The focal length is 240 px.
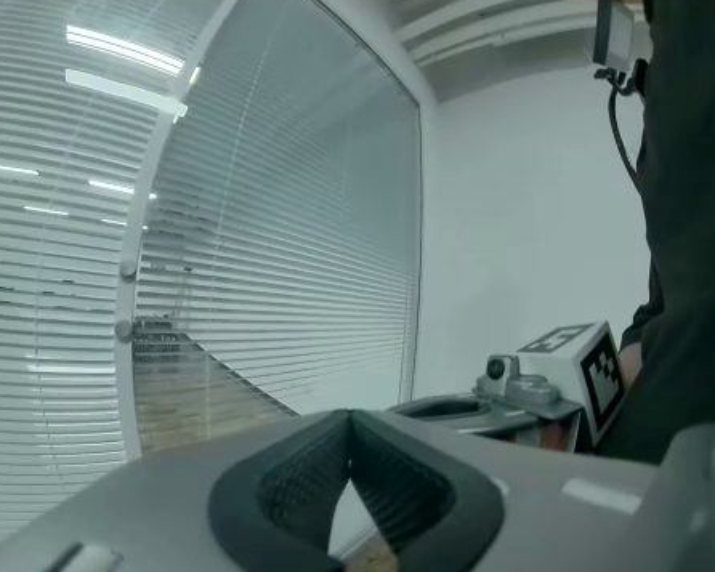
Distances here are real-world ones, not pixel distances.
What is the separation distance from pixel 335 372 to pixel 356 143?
734 millimetres

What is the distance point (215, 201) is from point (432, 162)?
1063 mm

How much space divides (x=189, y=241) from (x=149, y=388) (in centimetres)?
27.2

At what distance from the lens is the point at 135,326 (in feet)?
1.00

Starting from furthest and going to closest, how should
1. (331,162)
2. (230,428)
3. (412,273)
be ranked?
1. (412,273)
2. (331,162)
3. (230,428)

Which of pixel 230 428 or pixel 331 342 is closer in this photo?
pixel 230 428

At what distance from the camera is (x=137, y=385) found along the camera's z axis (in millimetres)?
293

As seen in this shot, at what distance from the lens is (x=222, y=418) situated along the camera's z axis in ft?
1.37

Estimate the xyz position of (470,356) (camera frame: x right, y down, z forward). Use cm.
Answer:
(47.4, 29.2, 93.6)

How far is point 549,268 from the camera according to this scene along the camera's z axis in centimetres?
81.7

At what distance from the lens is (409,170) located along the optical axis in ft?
3.28

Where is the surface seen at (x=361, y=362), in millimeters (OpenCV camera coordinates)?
(14, 253, 770)

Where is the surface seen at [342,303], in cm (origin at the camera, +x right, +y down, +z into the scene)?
(-4.5, 5.2, 70.6)

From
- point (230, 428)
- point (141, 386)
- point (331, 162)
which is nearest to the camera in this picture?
point (141, 386)

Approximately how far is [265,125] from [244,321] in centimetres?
45.9

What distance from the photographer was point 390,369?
90.0 centimetres

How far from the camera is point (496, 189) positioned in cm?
98.2

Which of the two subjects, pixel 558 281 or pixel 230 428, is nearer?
pixel 230 428

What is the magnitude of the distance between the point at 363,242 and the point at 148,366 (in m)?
0.65

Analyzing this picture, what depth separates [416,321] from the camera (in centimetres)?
103.2

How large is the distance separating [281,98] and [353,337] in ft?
2.31

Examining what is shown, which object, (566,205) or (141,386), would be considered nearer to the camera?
(141,386)

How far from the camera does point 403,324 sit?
3.175ft
